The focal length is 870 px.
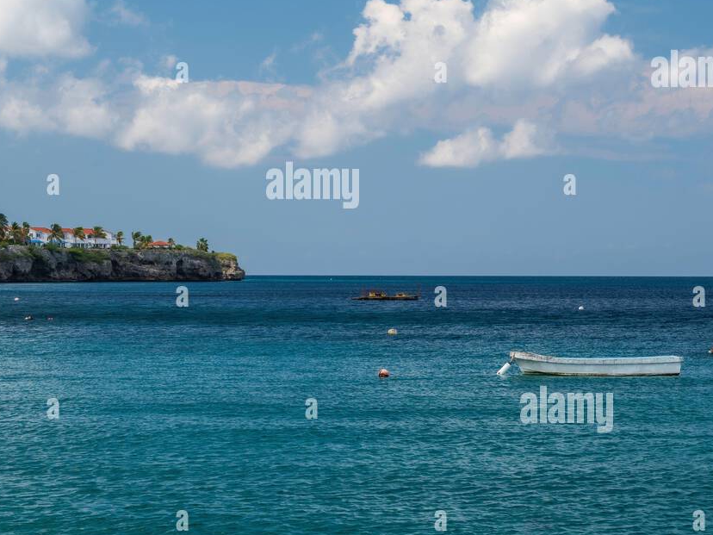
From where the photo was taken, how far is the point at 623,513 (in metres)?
28.5

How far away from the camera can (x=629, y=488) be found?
31.6 meters

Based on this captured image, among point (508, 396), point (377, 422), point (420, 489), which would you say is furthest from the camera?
point (508, 396)

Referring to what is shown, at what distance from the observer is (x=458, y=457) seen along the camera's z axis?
3582 centimetres

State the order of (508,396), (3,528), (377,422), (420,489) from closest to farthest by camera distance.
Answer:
(3,528)
(420,489)
(377,422)
(508,396)

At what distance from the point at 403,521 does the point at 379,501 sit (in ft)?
7.28

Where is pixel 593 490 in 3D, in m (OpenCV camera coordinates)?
(8.20, 7.72, 31.08)

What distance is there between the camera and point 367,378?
60.8 meters

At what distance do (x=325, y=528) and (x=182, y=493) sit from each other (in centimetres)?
620

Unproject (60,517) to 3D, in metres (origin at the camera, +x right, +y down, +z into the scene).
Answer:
(-9.27, 7.82, 27.25)

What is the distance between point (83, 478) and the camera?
32.0 metres

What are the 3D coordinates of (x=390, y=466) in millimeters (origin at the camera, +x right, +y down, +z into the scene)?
(1291, 7681, 34204)

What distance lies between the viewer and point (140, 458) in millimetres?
35200

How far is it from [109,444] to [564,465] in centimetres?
1898

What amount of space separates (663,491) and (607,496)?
2346 mm

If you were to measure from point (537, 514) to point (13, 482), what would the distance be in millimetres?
18341

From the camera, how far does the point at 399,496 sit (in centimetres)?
2992

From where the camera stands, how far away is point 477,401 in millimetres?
50619

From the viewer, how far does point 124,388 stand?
181 ft

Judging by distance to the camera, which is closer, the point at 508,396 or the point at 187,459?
the point at 187,459

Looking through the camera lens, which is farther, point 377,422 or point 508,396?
point 508,396

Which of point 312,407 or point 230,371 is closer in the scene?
point 312,407

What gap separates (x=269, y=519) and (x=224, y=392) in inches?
1045
